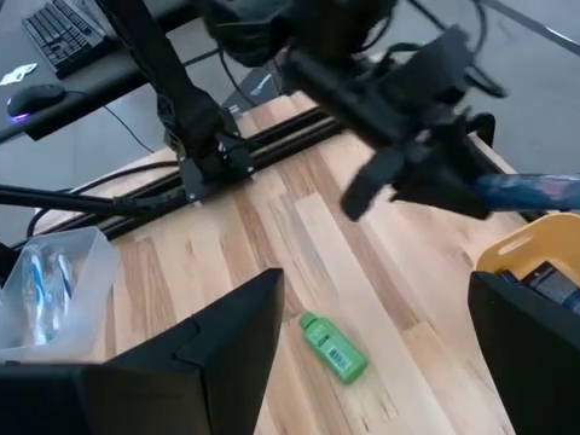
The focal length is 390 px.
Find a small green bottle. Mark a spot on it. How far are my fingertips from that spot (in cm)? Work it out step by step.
Where the fingertips would meet: pixel (378, 286), depth ≈ 10.9 cm
Small green bottle: pixel (335, 351), depth ≈ 45.5 cm
Ahead = object depth - fingertip depth = 45.5 - 10.9 = 34.6 cm
Right of the fingertips ≈ -1.6 cm
Down from the fingertips ≈ 13.4 cm
Total distance = √(ahead² + right² + down²) = √(34.6² + (-1.6)² + 13.4²) = 37.1 cm
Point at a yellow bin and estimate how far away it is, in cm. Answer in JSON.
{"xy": [563, 241], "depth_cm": 46.0}
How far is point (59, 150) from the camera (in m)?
2.307
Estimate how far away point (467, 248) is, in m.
0.531
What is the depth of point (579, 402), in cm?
6.4
